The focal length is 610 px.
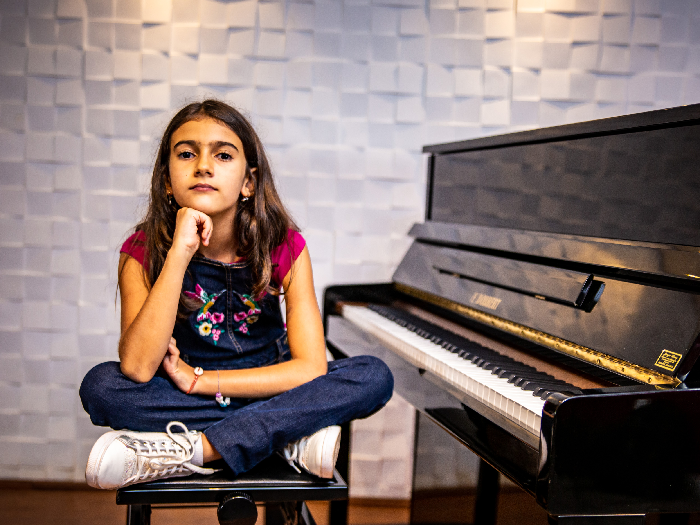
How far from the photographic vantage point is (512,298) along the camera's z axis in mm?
1412

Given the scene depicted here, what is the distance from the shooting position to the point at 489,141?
1706mm

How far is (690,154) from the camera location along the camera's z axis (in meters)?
1.11

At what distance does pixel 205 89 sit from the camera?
8.14 feet

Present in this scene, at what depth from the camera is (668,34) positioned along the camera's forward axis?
8.19 feet

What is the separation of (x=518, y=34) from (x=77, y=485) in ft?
8.67

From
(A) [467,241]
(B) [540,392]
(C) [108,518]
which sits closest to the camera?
(B) [540,392]

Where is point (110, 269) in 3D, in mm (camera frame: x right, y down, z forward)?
(-993, 29, 2538)

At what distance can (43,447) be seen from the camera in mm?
2579

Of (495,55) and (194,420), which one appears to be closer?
(194,420)

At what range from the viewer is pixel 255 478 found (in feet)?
3.73

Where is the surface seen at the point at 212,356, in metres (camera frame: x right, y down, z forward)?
(-0.33, 0.22, 1.45)

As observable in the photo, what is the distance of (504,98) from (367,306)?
3.77 feet

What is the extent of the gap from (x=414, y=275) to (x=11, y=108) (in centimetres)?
180

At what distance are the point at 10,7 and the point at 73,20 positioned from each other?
0.81 ft

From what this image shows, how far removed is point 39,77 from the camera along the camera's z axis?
8.12 feet

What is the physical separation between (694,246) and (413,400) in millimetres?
765

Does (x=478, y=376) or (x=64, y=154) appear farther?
(x=64, y=154)

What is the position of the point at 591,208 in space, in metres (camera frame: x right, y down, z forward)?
(0.54, -0.12, 1.35)

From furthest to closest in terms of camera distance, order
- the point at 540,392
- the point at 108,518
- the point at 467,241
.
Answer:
the point at 108,518 > the point at 467,241 > the point at 540,392

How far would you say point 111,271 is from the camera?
8.33 ft

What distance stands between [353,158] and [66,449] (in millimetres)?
1717
